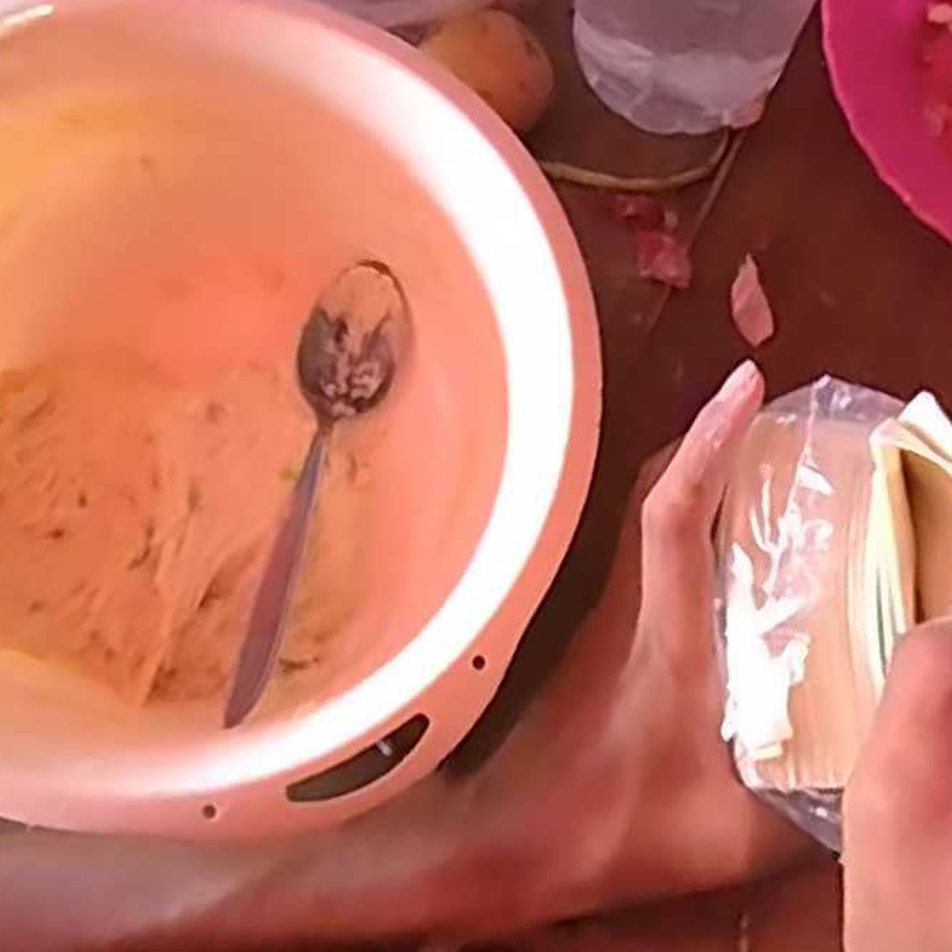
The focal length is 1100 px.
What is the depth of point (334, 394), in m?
0.371
